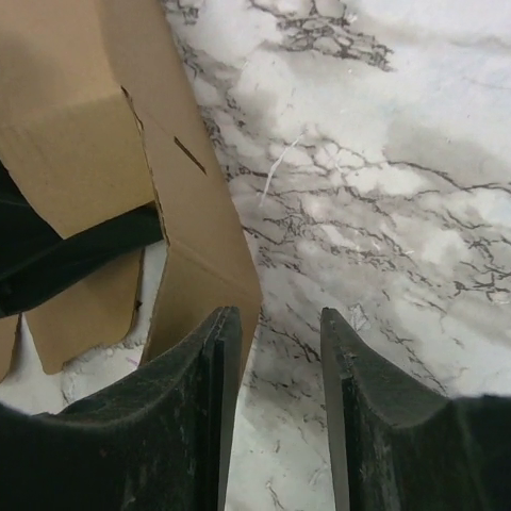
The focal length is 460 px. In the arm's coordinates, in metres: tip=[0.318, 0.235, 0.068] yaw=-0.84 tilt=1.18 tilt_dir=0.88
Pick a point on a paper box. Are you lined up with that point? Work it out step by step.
Paper box: at (94, 127)
Spot straight below the gripper: (326, 334)
Error right in the image ≈ -0.048 m
Error up in the image ≈ 0.056 m
Image right, in the arm's axes = (cos(yaw), sin(yaw)) = (cos(-0.84), sin(-0.84)) = (0.667, -0.745)
Image up, in the arm's axes = (-sin(yaw), cos(yaw)) = (0.745, 0.667)
Move = error right * image right + error up * image up = -0.048 * (0.667, -0.745) + 0.056 * (0.745, 0.667) = (0.010, 0.073) m
Target = tip + move = (0.318, 0.235) + (0.010, 0.073) = (0.328, 0.308) m
Length of the move = sqrt(0.010^2 + 0.073^2) = 0.074 m
Lined up (within 0.02 m)? 0.074 >= 0.02, so no
